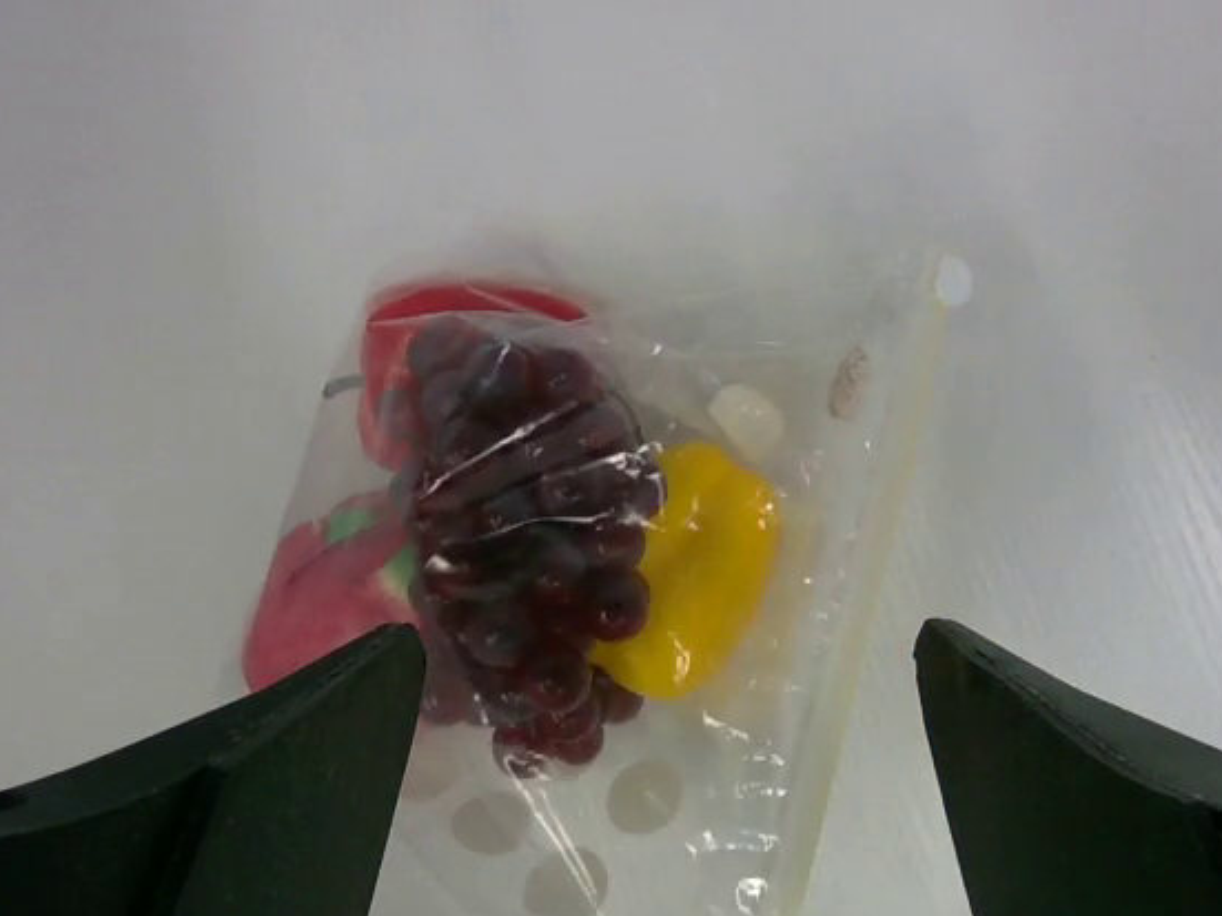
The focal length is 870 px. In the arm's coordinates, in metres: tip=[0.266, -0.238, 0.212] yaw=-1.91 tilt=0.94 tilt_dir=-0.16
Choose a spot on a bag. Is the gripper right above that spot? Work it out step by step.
Bag: pixel (622, 504)
Going straight down, the gripper lands at: (797, 604)
Gap right in the image ≈ -0.041 m
Gap up in the image ≈ 0.033 m
Image right, in the arm's axes = (cos(yaw), sin(yaw)) = (cos(-1.91), sin(-1.91)) = (-0.333, -0.943)
Image up, in the arm's axes = (-sin(yaw), cos(yaw)) = (0.943, -0.333)
Move = gap right × image right + gap up × image up = -0.041 × (-0.333, -0.943) + 0.033 × (0.943, -0.333) = (0.045, 0.028) m
Target = tip + move = (0.266, -0.238) + (0.045, 0.028) = (0.311, -0.210) m
Length of the move = √(0.045² + 0.028²) = 0.053 m
Lined up (within 0.02 m)? 0.053 ≥ 0.02, so no
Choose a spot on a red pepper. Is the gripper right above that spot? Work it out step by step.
Red pepper: pixel (387, 431)
Going straight down, the gripper lands at: (797, 604)
Gap right in the image ≈ -0.122 m
Gap up in the image ≈ 0.059 m
Image right, in the arm's axes = (cos(yaw), sin(yaw)) = (cos(-1.91), sin(-1.91)) = (-0.333, -0.943)
Image up, in the arm's axes = (-sin(yaw), cos(yaw)) = (0.943, -0.333)
Move = gap right × image right + gap up × image up = -0.122 × (-0.333, -0.943) + 0.059 × (0.943, -0.333) = (0.096, 0.095) m
Target = tip + move = (0.266, -0.238) + (0.096, 0.095) = (0.362, -0.143) m
Length of the move = √(0.096² + 0.095²) = 0.135 m
Lined up (within 0.02 m)? 0.135 ≥ 0.02, so no
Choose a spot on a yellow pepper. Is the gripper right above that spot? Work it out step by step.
Yellow pepper: pixel (710, 544)
Going straight down, the gripper lands at: (797, 604)
Gap right in the image ≈ -0.022 m
Gap up in the image ≈ 0.022 m
Image right, in the arm's axes = (cos(yaw), sin(yaw)) = (cos(-1.91), sin(-1.91)) = (-0.333, -0.943)
Image up, in the arm's axes = (-sin(yaw), cos(yaw)) = (0.943, -0.333)
Move = gap right × image right + gap up × image up = -0.022 × (-0.333, -0.943) + 0.022 × (0.943, -0.333) = (0.028, 0.013) m
Target = tip + move = (0.266, -0.238) + (0.028, 0.013) = (0.294, -0.225) m
Length of the move = √(0.028² + 0.013²) = 0.031 m
Lined up (within 0.02 m)? 0.031 ≥ 0.02, so no
